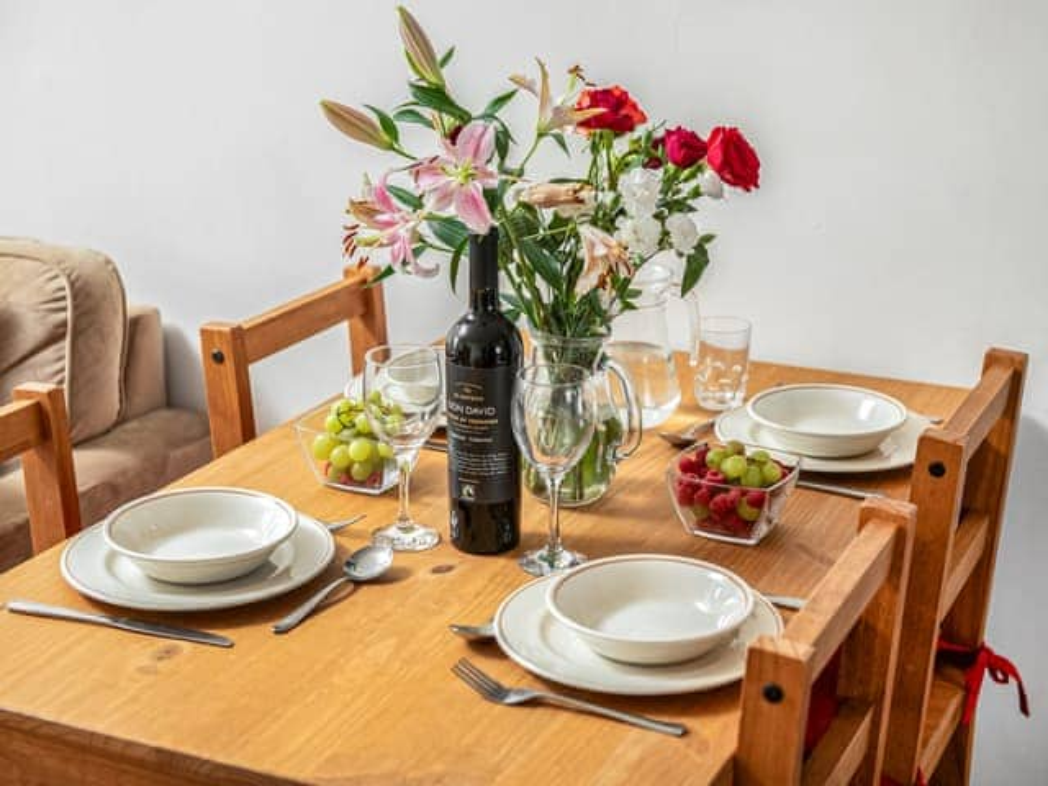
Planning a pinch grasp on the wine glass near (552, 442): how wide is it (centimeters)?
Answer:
6
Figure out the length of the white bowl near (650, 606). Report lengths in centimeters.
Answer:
18
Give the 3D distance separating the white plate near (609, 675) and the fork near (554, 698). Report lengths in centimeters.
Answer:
5
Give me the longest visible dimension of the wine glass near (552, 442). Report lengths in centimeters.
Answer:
19
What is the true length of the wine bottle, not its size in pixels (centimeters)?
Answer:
29
